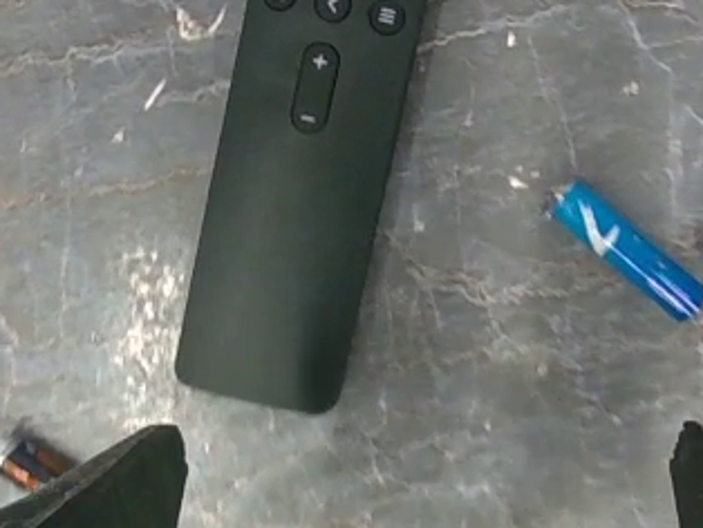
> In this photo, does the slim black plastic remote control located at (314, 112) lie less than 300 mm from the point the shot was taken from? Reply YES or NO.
YES
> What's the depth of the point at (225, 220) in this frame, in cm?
Depth: 20.2 cm.
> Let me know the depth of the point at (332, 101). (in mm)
About 198 mm from the camera.
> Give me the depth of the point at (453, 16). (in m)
I'd estimate 0.207 m.
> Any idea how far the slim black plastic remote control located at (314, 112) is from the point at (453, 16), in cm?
It's about 4.1 cm.
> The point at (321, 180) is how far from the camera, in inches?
Somewhere near 7.8 in.
